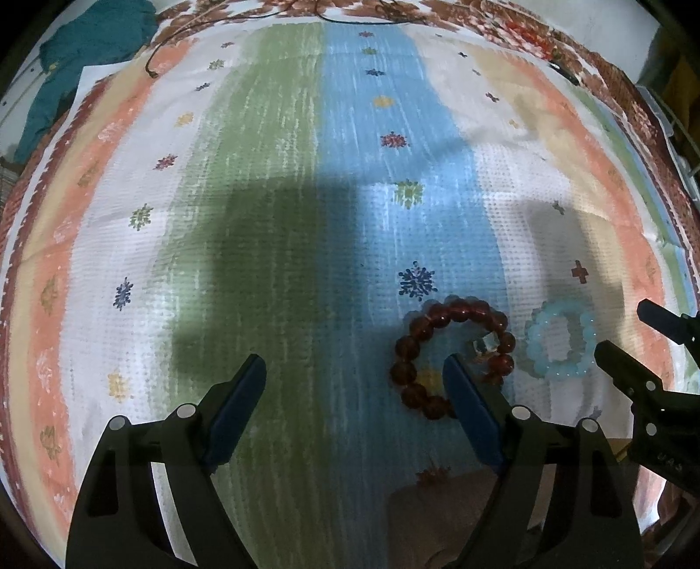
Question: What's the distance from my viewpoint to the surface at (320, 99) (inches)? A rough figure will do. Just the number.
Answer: 8

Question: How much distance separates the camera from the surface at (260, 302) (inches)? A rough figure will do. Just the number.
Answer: 5

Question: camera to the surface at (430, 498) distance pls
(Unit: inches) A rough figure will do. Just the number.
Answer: 4

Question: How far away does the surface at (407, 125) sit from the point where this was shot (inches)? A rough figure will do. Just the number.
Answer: 7

